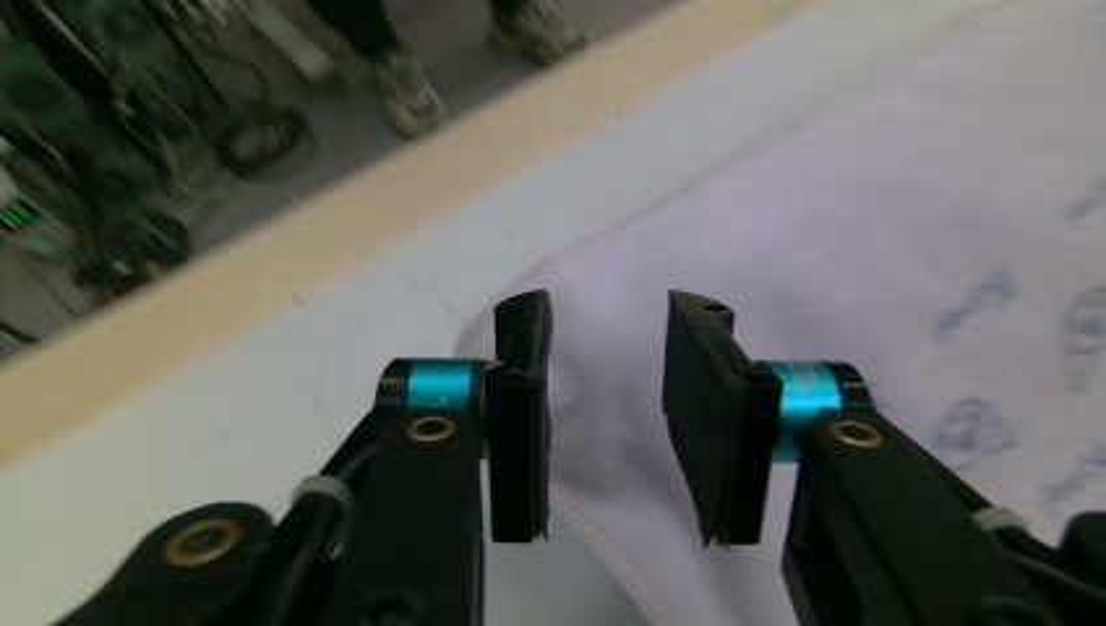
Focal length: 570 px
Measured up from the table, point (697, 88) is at 0 cm.
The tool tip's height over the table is 11 cm.
